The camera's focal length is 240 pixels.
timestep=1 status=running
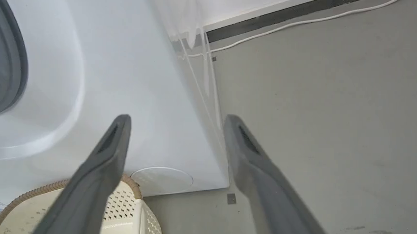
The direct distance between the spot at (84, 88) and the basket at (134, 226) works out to 19 centimeters.
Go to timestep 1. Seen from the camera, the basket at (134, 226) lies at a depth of 30 centimeters.
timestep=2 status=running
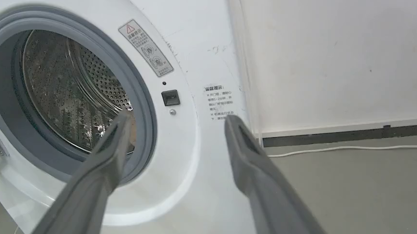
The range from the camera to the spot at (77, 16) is 28 centimeters.
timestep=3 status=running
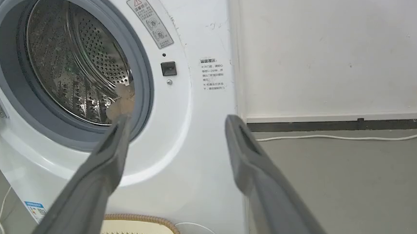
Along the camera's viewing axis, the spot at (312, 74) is 86 centimeters out.
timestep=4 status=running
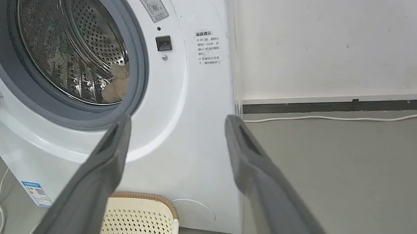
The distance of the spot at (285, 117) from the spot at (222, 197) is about 56 centimeters.
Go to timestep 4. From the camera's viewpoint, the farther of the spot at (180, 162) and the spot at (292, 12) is the spot at (292, 12).
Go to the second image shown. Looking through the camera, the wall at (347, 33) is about 73 centimeters away.
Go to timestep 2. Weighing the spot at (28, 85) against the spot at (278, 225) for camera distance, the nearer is the spot at (278, 225).
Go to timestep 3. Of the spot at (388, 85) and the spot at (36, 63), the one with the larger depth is the spot at (388, 85).
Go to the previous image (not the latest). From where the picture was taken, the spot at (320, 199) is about 71 centimeters away.
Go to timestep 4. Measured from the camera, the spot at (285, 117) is 97 centimeters away.
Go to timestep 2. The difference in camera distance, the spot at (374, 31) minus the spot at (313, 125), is -17 centimeters.
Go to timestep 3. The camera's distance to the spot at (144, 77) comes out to 37 centimeters.
